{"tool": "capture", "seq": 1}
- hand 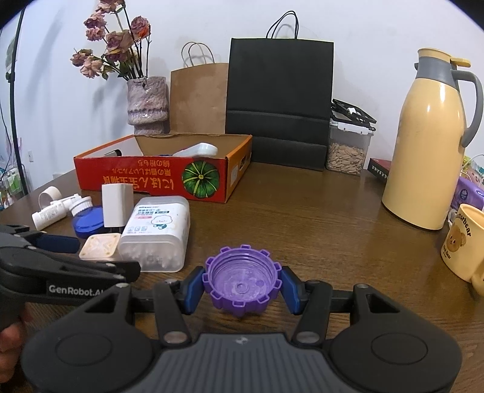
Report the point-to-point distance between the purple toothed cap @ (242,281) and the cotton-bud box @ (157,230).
~9.8 centimeters.
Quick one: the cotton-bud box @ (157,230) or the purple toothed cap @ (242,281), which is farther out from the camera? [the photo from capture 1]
The cotton-bud box.
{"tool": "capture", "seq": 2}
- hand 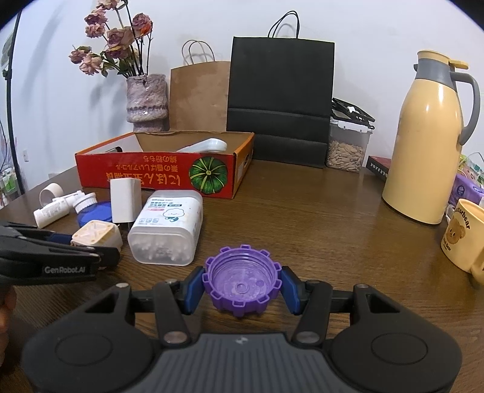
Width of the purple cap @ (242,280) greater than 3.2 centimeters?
Yes.
